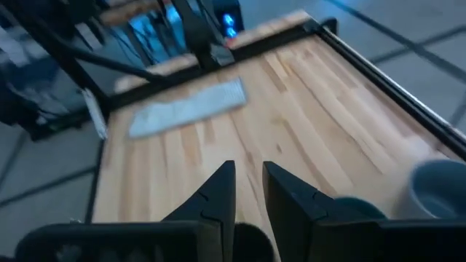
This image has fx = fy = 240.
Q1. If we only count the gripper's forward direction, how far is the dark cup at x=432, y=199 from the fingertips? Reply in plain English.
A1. The forward distance from the fingertips along the approach axis to the dark cup at x=432, y=199 is 6.9 in.

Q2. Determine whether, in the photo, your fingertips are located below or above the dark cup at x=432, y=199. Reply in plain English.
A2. The fingertips appear above the dark cup at x=432, y=199 in the photo.

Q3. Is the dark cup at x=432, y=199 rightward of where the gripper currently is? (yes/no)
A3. Yes.

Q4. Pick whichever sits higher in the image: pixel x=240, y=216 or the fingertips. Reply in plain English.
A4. The fingertips are higher in the image.

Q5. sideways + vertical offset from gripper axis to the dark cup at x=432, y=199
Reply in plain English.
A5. The sideways and vertical offset from the gripper's axis to the dark cup at x=432, y=199 is 10.5 in to the right and 5.9 in down.

